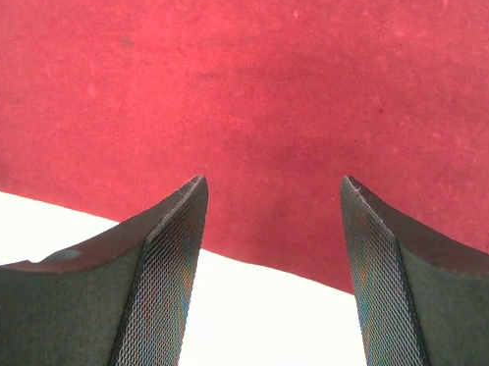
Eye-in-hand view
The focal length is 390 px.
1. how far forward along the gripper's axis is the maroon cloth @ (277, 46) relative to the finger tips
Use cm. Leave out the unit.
8.1
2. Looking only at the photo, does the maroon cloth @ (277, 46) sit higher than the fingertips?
yes
